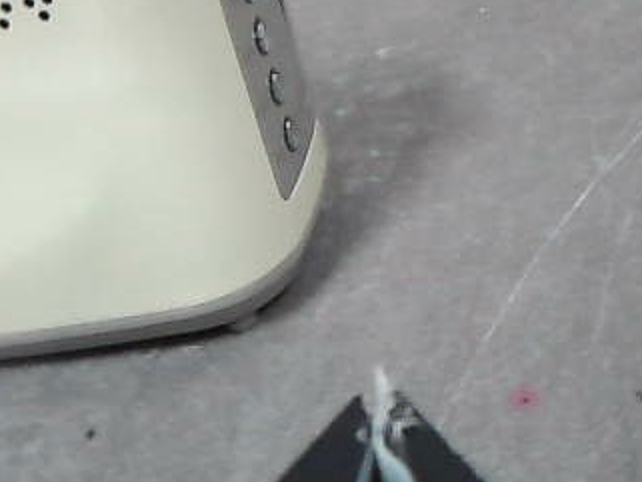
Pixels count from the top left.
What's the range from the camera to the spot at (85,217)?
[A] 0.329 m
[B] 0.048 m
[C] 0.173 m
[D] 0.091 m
A
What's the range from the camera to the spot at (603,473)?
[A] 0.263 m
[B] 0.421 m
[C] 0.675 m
A
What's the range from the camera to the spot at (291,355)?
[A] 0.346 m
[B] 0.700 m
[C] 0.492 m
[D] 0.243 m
A
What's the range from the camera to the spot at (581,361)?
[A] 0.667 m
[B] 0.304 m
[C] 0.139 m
B
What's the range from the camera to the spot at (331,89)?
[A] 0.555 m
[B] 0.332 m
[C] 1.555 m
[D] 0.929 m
A
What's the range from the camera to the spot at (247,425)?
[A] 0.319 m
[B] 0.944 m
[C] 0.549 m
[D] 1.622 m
A
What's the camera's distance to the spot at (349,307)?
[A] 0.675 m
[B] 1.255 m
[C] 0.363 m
C
